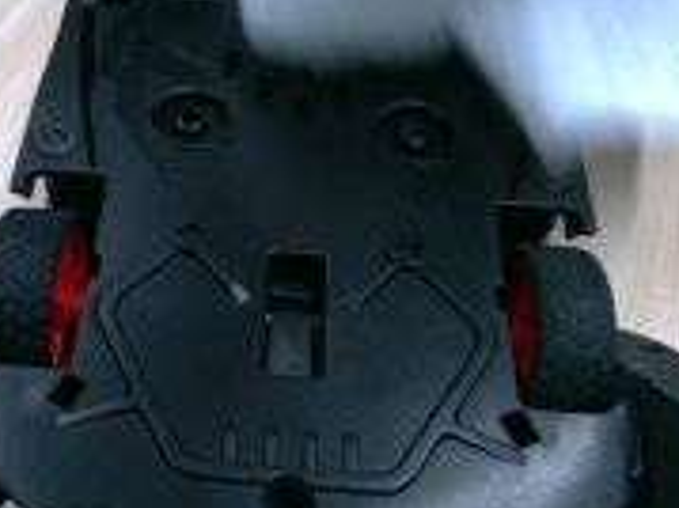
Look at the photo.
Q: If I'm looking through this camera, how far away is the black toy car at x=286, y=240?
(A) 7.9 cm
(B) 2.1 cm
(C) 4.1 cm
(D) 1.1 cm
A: (A)
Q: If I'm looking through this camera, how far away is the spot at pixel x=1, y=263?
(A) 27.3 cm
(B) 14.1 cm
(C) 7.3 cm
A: (C)
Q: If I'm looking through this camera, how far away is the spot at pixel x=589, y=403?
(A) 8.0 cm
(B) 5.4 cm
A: (A)
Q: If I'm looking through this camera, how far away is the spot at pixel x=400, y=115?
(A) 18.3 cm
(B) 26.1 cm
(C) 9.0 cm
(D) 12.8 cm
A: (C)
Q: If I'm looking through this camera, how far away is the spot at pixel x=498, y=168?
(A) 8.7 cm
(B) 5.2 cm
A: (A)
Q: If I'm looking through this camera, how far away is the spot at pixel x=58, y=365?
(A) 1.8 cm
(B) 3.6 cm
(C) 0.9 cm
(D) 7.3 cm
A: (D)
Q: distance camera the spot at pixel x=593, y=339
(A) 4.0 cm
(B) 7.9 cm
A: (B)
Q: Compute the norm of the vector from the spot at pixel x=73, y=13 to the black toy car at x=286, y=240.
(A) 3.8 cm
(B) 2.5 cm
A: (A)
